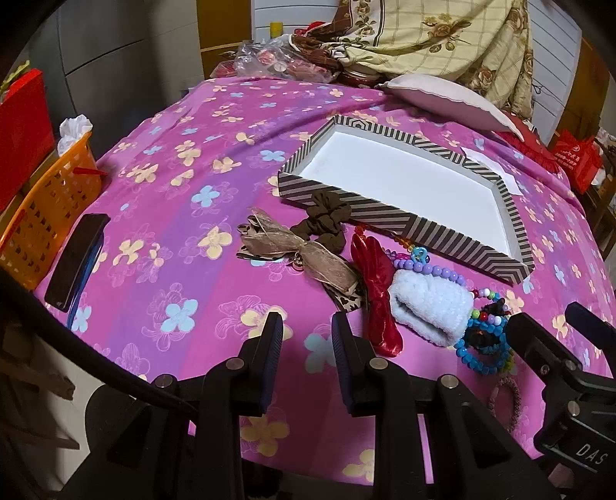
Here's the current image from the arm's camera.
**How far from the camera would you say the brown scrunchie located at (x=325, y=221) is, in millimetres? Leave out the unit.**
227

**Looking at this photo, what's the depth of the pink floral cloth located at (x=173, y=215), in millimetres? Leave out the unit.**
267

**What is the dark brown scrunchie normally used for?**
It is normally used for tying back hair.

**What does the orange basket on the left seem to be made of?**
It seems to be made of plastic.

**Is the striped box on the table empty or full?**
Empty

